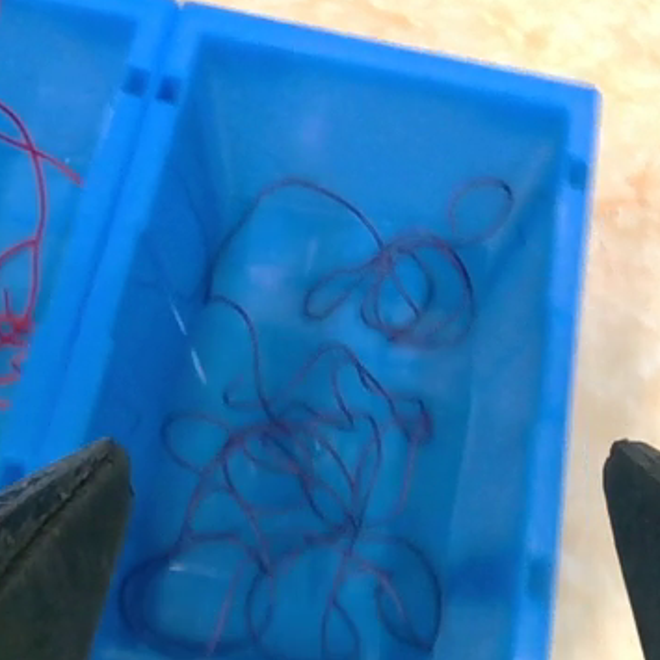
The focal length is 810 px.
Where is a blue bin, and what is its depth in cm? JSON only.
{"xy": [290, 103], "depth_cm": 30.2}
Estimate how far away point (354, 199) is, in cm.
36.1
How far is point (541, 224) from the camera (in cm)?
28.7
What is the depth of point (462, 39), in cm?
42.3
